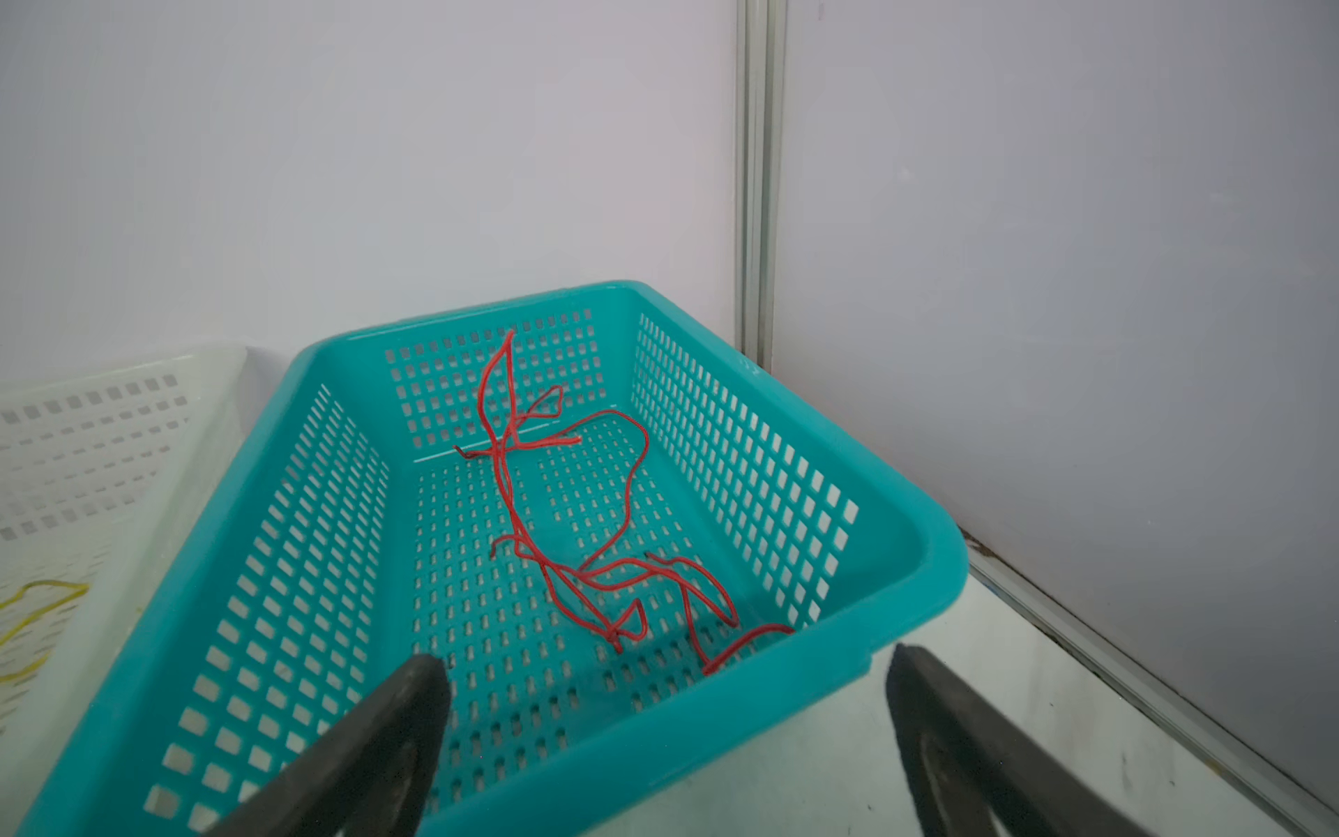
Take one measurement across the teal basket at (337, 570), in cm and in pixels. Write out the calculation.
Physical span ≈ 27.3 cm
Opposite edges: (176, 560), (966, 560)
Apparent span = 966 − 176 = 790 px
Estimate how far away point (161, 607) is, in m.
0.152
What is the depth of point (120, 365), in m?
0.332
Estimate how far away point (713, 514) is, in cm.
30.3
